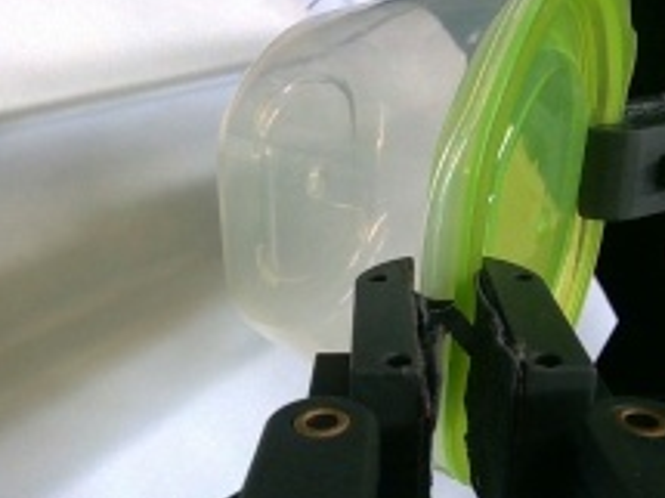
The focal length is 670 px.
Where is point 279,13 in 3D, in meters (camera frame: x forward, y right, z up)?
(0.351, -0.026, 0.118)

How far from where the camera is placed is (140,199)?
0.265 metres

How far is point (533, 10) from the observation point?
4.58 inches

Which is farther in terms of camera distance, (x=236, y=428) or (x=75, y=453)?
(x=236, y=428)

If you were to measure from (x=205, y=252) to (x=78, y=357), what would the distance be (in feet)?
0.229

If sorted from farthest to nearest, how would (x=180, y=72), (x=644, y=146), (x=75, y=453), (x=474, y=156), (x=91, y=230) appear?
(x=180, y=72) → (x=91, y=230) → (x=75, y=453) → (x=644, y=146) → (x=474, y=156)

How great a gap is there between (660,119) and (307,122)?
92 millimetres

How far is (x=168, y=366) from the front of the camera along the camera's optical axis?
243mm

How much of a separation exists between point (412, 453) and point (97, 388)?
17.3cm

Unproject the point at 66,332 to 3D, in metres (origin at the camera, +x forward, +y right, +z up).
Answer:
(0.225, -0.087, -0.028)

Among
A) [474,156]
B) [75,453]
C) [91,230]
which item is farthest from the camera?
[91,230]

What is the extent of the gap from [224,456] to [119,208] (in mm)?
99

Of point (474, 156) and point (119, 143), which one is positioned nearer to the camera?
point (474, 156)

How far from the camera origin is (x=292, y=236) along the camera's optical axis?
0.167 meters

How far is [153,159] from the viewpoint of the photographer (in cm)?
27.8

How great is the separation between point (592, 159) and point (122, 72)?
182 mm

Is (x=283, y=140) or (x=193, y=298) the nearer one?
(x=283, y=140)

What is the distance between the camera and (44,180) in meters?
0.242

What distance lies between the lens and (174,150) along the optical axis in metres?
0.287

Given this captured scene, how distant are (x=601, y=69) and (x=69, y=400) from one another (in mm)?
184

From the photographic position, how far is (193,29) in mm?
304

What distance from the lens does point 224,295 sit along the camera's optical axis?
0.893 feet

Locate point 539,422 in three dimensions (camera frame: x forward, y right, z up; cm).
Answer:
(7.0, 2.2, -1.9)
